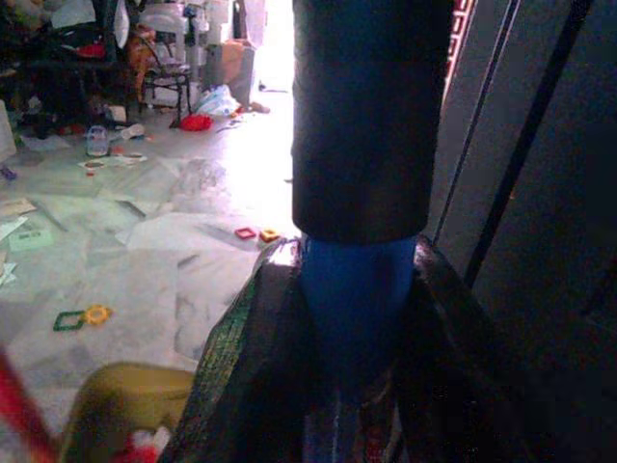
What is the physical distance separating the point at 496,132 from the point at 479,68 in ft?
0.217

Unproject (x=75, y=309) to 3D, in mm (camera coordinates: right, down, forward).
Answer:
(-657, 233, 1089)

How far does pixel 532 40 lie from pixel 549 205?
16.0 cm

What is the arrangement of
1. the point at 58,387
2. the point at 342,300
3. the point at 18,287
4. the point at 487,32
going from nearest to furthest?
the point at 342,300
the point at 487,32
the point at 58,387
the point at 18,287

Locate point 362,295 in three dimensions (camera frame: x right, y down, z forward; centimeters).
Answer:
(0.9, 1.1, 6.4)

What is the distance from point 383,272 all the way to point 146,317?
1161 millimetres

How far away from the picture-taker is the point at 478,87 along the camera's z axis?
374 millimetres

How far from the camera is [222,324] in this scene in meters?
0.068

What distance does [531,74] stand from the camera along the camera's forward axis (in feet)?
1.199

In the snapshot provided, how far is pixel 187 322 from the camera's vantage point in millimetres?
1099

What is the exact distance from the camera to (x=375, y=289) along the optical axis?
0.064 metres

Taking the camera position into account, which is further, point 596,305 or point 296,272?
point 596,305

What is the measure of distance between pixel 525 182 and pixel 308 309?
1.331 ft

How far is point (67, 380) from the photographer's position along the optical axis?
895 mm

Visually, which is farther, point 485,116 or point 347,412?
point 485,116

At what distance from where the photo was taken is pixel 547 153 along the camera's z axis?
38.5cm

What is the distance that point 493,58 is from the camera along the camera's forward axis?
1.188ft

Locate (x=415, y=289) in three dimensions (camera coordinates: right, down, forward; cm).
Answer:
(1.9, 1.2, 7.2)

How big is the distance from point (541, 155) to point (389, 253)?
0.398 m

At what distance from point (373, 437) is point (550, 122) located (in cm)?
39.1

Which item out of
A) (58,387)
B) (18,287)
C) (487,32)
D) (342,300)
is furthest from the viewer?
(18,287)

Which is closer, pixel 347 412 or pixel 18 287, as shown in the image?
pixel 347 412

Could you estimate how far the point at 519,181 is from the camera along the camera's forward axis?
40.6 cm
